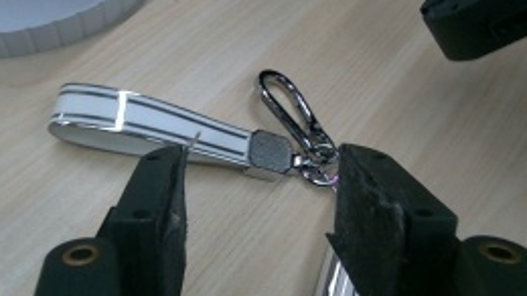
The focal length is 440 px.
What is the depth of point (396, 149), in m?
0.189
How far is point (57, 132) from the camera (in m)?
0.154
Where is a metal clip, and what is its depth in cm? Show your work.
Pixel: (317, 159)
Opposite edges: (273, 71), (330, 185)
Size in the image = sqrt((330 - 273)^2 + (185 - 71)^2) = 127 px
Physical size: about 5.4 cm
Depth = focal length * physical size / size in the image = 440 * 5.4 / 127 = 18.7 cm
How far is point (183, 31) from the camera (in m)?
0.194
